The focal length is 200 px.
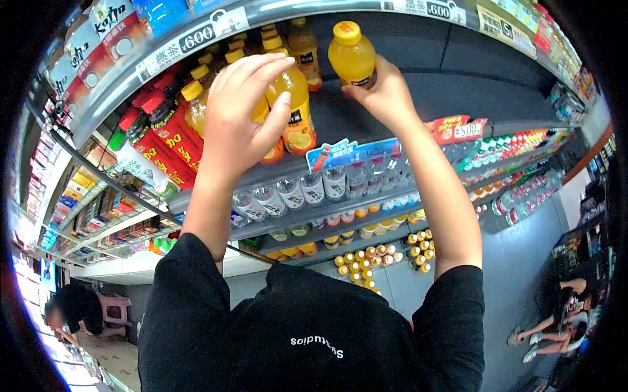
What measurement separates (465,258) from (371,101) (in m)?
0.262

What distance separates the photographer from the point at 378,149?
387mm

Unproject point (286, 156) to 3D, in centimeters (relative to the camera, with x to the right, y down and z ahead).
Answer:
(-5.5, -8.9, 38.4)

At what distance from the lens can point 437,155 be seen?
23.6 centimetres

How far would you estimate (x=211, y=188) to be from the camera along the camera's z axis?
208 mm

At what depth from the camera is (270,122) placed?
0.173 meters

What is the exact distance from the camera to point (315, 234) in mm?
990

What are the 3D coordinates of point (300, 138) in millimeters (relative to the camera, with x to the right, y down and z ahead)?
(-26, -110, 338)

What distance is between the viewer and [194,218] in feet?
0.775

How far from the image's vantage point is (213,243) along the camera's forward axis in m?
0.262

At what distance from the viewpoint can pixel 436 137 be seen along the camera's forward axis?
1.251ft

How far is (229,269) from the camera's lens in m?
1.010

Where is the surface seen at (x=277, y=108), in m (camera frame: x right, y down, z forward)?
(-0.035, -0.088, 0.172)
